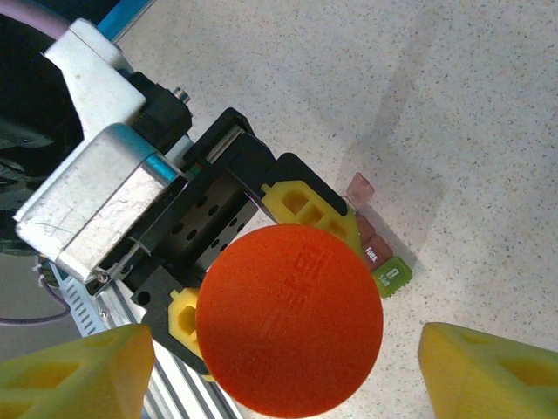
Which of the point at [350, 346] and the containers located at [380, 257] is the camera farther from? Reply in plain English. Answer: When the point at [350, 346] and the containers located at [380, 257] are compared by camera distance, the farther is the containers located at [380, 257].
From this vantage point, how far off is the point at [243, 209]? Reply in plain English. Answer: The z-distance from the camera to the point at [243, 209] is 7.8 inches.
depth of the point at [519, 364]
Reply in plain English. Answer: From where the picture was taken, the point at [519, 364] is about 2.8 inches away.
I'd like the distance from the camera to the point at [16, 282]. Reply in plain English. Answer: The distance between the camera and the point at [16, 282] comes out to 22.0 inches.
Give the depth of the point at [391, 215] relative to the camera. Reply in plain English. Answer: From where the picture was taken, the point at [391, 215] is about 15.1 inches away.
Is the point at [152, 49] nearer the camera than the point at [34, 58] is? Reply YES or NO. Answer: NO
